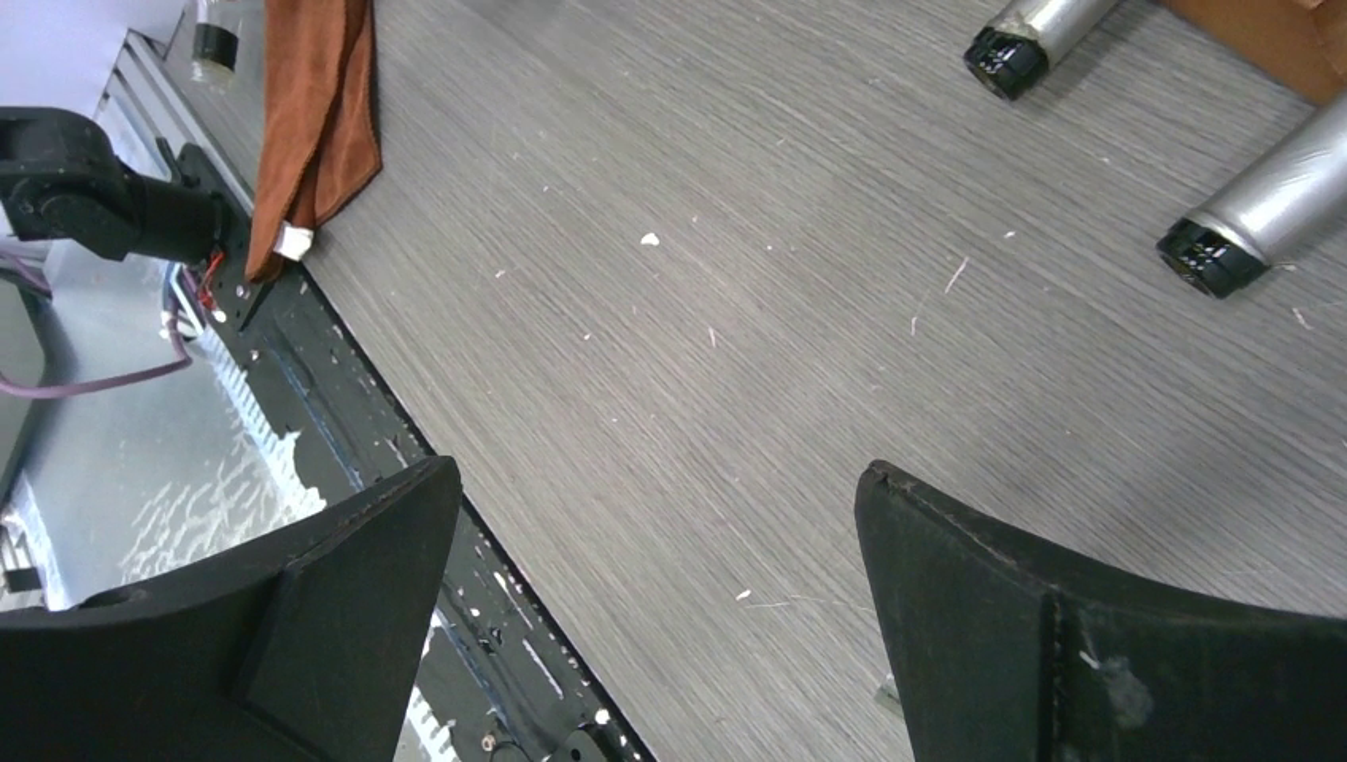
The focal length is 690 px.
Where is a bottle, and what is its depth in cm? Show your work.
Pixel: (1250, 223)
Edges: (1247, 168), (1303, 239)
Size in pixels = sqrt((1303 - 1247)^2 + (239 - 168)^2) = 90 px
Actual size ≈ 2.6 cm
Depth = focal length * actual size / size in pixels = 690 * 2.6 / 90 = 19.9 cm
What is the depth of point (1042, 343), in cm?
26.6
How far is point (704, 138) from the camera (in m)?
0.350
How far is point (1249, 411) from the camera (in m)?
0.233
